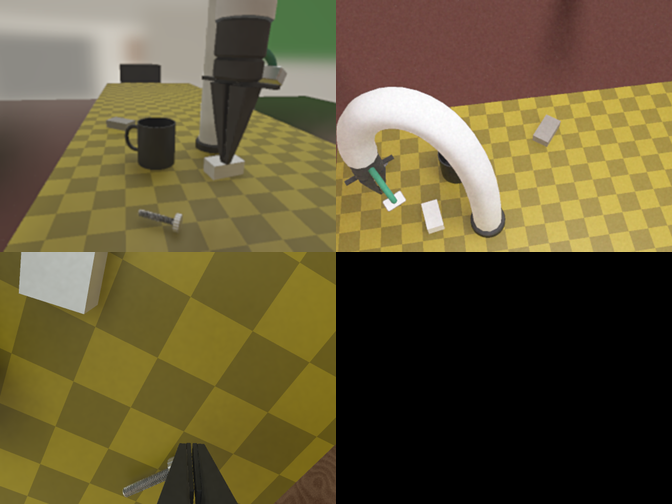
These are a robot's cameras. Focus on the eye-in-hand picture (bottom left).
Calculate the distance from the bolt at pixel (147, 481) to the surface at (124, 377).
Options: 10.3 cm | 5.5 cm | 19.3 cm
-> 10.3 cm
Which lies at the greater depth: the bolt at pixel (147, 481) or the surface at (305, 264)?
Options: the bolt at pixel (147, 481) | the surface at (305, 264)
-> the bolt at pixel (147, 481)
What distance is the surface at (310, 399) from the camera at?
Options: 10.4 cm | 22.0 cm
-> 22.0 cm
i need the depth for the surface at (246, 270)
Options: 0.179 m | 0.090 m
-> 0.179 m
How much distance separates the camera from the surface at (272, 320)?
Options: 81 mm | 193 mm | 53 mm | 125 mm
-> 193 mm
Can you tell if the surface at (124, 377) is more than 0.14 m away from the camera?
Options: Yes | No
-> Yes
